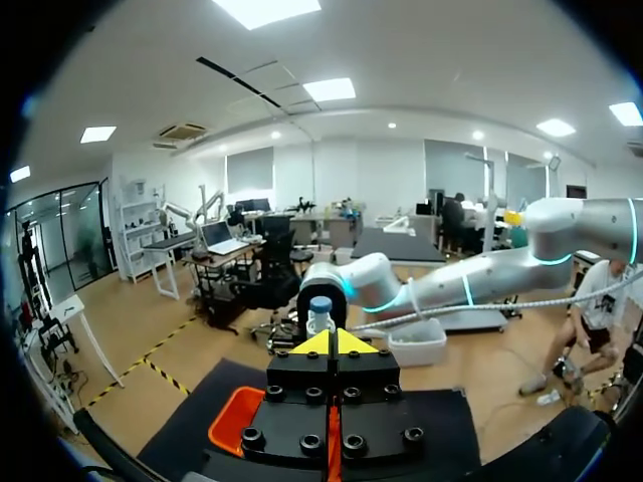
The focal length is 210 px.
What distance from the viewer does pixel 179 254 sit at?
157.19 inches

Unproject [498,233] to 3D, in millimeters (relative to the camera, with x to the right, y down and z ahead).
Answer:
(2847, -303, 2821)

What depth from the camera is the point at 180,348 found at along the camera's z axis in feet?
4.706

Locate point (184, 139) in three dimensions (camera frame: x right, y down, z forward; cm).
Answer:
(-283.2, -215.6, 294.0)

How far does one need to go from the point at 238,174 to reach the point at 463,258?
5963 millimetres

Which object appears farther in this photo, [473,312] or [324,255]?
[324,255]

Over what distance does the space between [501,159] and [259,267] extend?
6003 mm

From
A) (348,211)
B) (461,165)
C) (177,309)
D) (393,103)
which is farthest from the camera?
(461,165)

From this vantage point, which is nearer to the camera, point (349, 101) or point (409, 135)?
point (349, 101)

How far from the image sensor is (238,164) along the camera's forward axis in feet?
17.222

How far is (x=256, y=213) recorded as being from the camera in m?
5.169

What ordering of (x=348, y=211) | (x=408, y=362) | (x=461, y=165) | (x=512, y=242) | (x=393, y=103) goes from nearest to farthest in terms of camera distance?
(x=408, y=362) < (x=512, y=242) < (x=393, y=103) < (x=348, y=211) < (x=461, y=165)

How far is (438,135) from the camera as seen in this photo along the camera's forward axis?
3.673 meters

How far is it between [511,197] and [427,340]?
506.7 cm

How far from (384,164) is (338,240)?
2.216 m

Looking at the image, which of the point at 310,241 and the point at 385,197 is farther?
the point at 385,197

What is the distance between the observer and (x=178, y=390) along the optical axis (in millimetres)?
994

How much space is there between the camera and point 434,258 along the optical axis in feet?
4.652

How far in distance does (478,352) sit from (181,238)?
3846mm

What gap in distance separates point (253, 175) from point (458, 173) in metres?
5.248

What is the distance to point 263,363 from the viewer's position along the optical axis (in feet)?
4.690

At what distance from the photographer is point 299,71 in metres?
1.712

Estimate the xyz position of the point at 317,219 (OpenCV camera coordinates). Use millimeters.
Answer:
(-245, -558, 3719)
